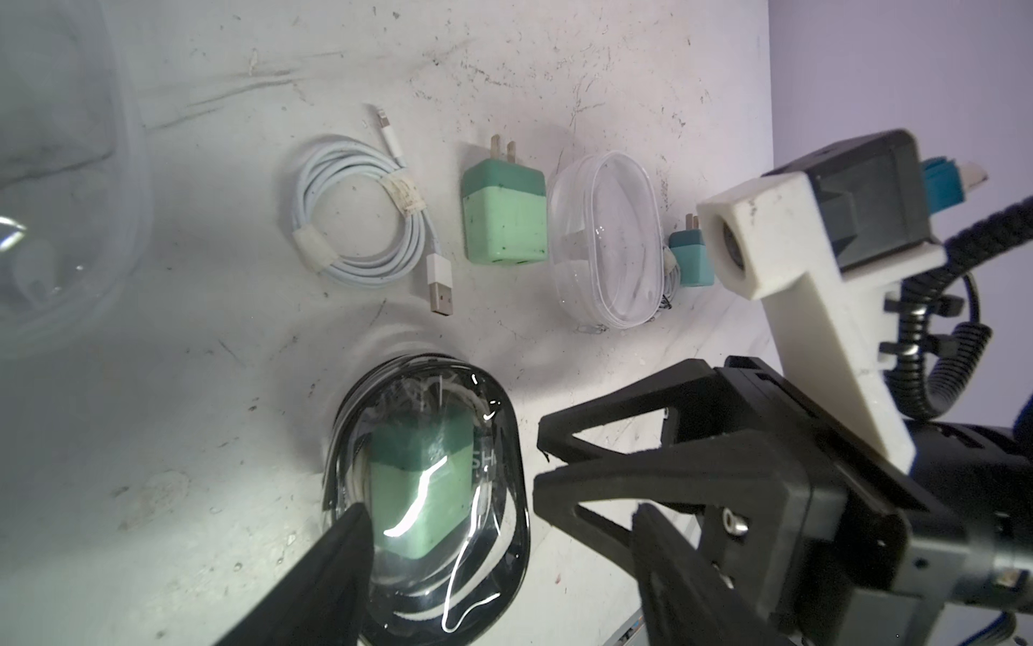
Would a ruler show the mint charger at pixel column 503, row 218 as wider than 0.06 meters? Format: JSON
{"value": false}
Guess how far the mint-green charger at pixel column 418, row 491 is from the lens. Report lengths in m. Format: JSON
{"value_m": 0.130}
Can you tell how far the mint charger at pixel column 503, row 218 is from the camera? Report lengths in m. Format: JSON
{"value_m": 0.179}
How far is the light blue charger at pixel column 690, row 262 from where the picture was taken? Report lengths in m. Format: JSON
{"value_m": 0.323}
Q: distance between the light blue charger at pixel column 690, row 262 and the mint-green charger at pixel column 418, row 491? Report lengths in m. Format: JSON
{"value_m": 0.293}
